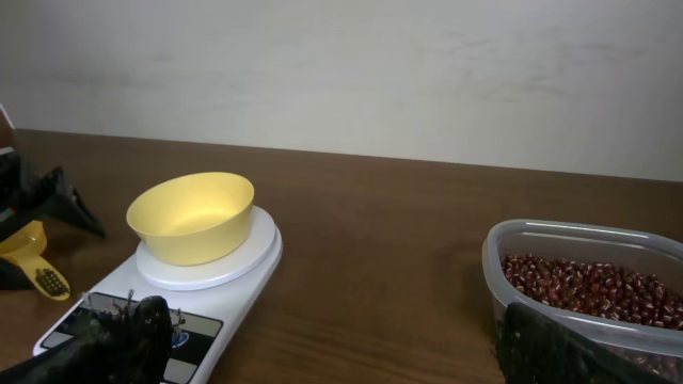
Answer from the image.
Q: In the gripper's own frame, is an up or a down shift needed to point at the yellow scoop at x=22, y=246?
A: down
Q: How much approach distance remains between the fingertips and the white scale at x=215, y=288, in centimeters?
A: 18.0 cm
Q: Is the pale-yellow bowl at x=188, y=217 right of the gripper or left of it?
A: left
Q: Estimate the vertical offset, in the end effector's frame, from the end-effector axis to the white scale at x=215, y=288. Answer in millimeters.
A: 143 mm down
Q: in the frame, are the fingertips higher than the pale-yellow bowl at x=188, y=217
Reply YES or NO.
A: NO
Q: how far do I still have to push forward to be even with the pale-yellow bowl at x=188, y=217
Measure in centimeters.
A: 26.8 cm
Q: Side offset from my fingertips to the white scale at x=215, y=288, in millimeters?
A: 115 mm left
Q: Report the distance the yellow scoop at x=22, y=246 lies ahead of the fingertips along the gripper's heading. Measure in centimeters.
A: 24.4 cm
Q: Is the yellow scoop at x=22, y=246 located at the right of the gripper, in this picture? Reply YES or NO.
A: NO
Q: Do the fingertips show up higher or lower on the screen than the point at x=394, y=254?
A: lower
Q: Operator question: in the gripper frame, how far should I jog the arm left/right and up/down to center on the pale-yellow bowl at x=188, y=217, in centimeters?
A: 17.1 cm left; 11.6 cm down
